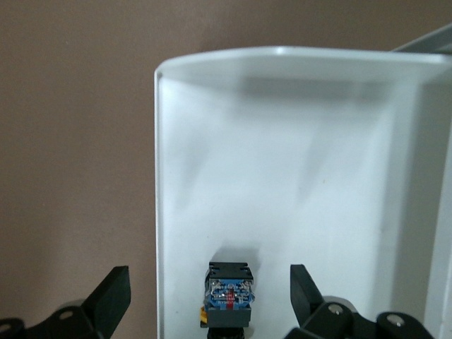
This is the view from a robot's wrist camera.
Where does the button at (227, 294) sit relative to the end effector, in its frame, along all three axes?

0.4 inches to the right, 1.5 inches down and 1.5 inches forward to get there.

